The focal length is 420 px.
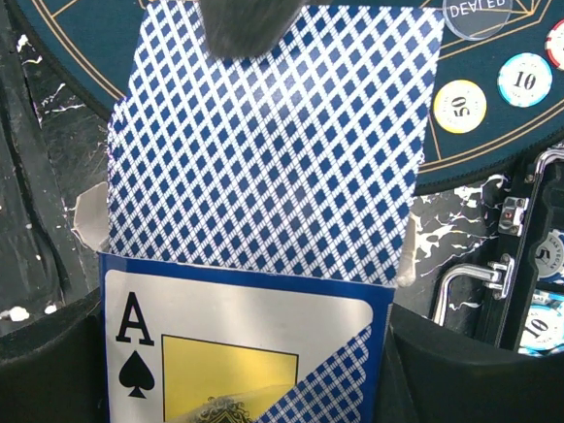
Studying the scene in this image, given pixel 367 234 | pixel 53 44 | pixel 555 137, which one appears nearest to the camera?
pixel 367 234

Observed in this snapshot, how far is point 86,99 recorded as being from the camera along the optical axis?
31.7 cm

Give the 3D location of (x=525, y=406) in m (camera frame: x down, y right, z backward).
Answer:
(0.023, 0.028, -0.051)

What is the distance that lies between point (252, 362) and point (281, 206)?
0.034m

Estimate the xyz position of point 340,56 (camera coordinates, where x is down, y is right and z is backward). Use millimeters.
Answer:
(-30, 11, -84)

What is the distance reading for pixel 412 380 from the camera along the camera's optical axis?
0.077 metres

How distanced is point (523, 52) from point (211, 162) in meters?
0.338

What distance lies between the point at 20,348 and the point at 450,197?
1.100 ft

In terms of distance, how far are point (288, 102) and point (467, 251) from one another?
0.313 m

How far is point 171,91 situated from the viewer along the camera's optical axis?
0.282 feet

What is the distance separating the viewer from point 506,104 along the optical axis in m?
0.341

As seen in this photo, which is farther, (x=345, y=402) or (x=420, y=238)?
(x=420, y=238)

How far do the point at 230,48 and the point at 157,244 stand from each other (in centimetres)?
4.3

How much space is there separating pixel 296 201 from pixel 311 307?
22mm

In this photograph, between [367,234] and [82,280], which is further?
[82,280]

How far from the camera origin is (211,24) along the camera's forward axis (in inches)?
3.16

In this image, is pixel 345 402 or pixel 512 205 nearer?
pixel 345 402

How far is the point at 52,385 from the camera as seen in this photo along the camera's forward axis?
0.069 meters

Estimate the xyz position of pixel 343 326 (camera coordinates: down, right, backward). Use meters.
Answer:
(0.023, 0.012, -0.086)

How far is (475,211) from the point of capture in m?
0.353

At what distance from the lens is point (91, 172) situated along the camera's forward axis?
1.065 ft

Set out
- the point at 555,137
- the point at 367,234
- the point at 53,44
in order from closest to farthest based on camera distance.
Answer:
1. the point at 367,234
2. the point at 53,44
3. the point at 555,137

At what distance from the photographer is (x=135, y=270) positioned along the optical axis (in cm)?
9.1
